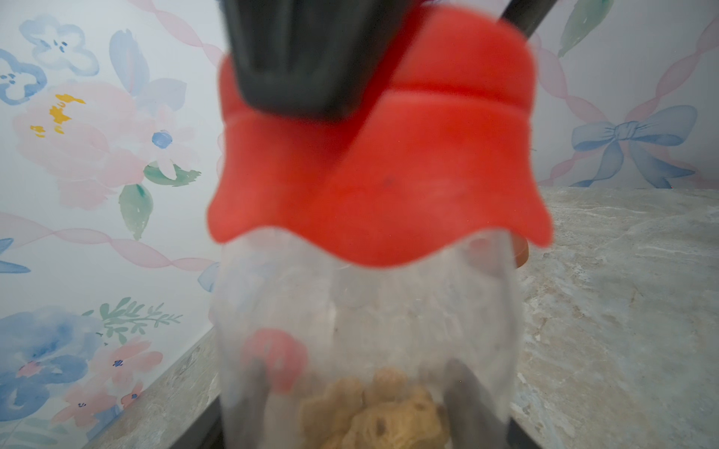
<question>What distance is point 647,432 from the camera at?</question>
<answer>0.213 m.</answer>
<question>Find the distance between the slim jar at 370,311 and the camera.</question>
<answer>0.089 m.</answer>
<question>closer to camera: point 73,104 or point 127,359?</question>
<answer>Point 73,104.</answer>
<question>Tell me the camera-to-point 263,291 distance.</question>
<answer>0.101 m.</answer>
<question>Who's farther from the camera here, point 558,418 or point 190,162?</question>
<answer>Point 190,162.</answer>
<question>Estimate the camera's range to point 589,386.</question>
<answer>0.248 m.</answer>
